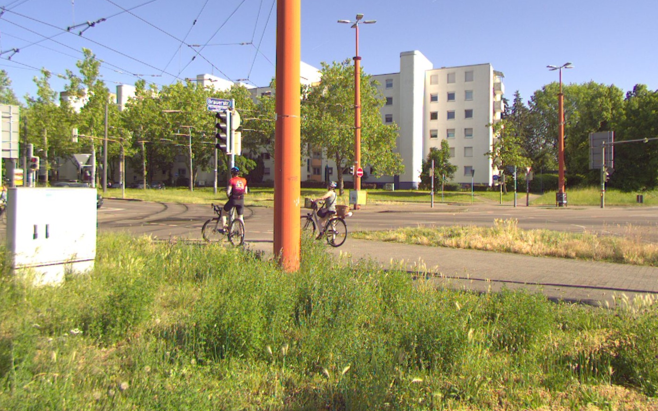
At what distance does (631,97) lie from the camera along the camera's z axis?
7627 cm

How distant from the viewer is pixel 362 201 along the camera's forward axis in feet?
116

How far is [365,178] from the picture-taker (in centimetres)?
7842

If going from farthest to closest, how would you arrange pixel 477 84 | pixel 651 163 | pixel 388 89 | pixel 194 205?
1. pixel 388 89
2. pixel 477 84
3. pixel 651 163
4. pixel 194 205

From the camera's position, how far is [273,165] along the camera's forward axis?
7.57 metres

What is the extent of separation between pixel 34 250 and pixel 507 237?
1055 centimetres

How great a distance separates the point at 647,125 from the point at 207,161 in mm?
66487

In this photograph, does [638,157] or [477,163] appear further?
[477,163]

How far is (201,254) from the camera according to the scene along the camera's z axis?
7.65 m

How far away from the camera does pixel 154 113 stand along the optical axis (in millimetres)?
56948

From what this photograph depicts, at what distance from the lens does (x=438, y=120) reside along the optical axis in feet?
239

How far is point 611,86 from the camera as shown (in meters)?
76.3

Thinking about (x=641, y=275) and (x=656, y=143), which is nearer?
(x=641, y=275)

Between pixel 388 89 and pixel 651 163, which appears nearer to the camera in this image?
pixel 651 163

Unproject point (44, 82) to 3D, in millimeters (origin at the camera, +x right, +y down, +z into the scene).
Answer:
(-31506, -13007, 49608)

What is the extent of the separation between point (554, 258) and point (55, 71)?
46.4 metres

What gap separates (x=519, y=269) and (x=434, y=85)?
225 feet

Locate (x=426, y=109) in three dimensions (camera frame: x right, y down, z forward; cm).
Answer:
(1549, -1463, 7349)

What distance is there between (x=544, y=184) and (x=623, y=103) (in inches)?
562

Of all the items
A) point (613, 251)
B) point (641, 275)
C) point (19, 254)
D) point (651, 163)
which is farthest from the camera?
point (651, 163)

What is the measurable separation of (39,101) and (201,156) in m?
27.6

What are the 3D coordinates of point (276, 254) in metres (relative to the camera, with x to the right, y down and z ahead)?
(-0.86, 0.75, 7.60)

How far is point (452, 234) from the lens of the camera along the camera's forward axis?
12.5 m
